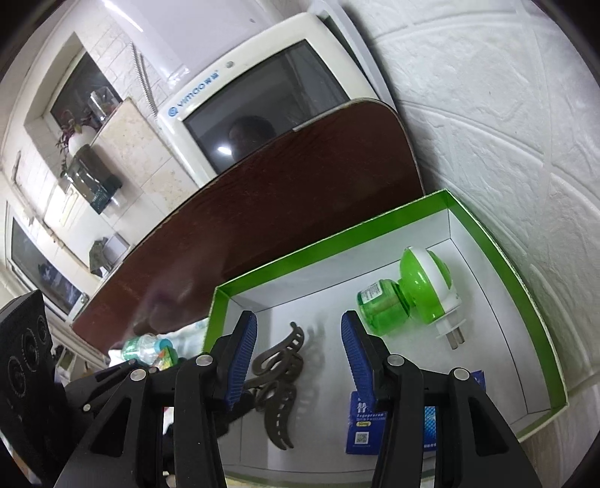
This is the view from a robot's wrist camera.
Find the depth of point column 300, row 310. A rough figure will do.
0.26 m.

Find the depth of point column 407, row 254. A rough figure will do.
0.17 m.

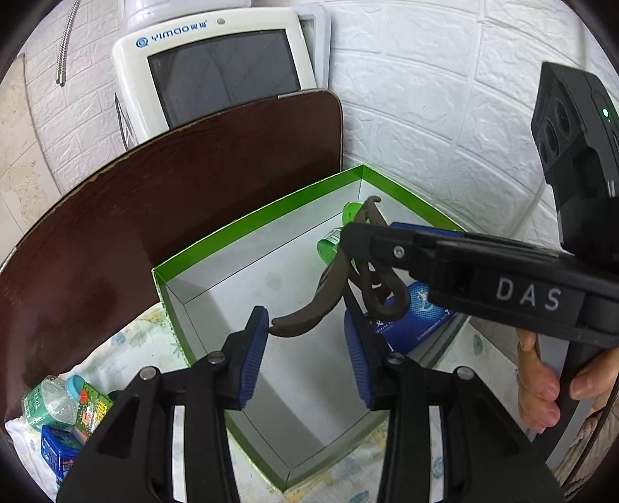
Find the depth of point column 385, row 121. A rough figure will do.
0.24 m.

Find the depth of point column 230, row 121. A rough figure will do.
0.16 m.

